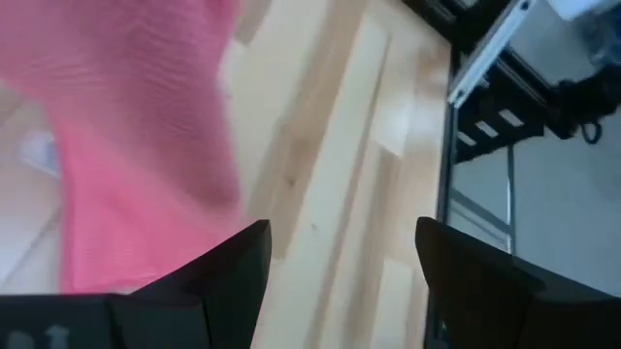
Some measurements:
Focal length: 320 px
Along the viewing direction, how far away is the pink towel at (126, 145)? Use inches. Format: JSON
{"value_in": 7.4}
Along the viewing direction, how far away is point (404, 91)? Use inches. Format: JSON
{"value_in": 13.7}
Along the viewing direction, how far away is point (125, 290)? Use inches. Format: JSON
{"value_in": 6.7}
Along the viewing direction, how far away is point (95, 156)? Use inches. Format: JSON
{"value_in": 7.1}
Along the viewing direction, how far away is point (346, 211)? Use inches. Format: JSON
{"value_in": 10.3}
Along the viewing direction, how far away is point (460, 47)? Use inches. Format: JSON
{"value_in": 17.3}
